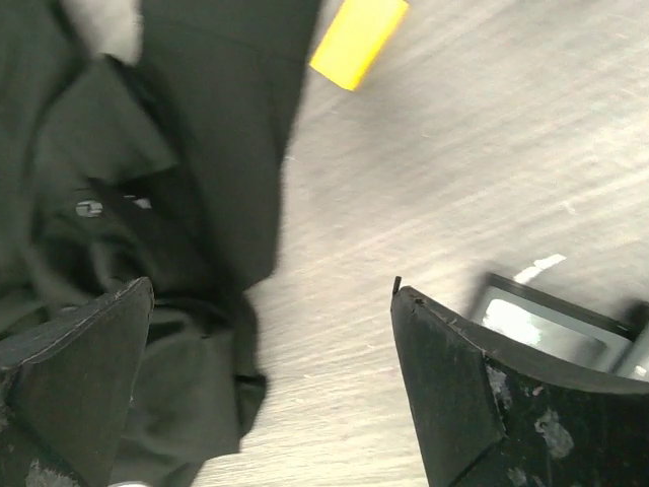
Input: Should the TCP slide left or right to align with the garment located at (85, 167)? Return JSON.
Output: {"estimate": "left"}
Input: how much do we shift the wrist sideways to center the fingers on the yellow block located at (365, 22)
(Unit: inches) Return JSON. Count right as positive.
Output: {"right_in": 1.9}
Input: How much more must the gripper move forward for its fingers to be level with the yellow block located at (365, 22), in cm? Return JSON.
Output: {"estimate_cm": 15.4}
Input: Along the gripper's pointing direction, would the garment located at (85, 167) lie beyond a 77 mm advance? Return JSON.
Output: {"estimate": true}
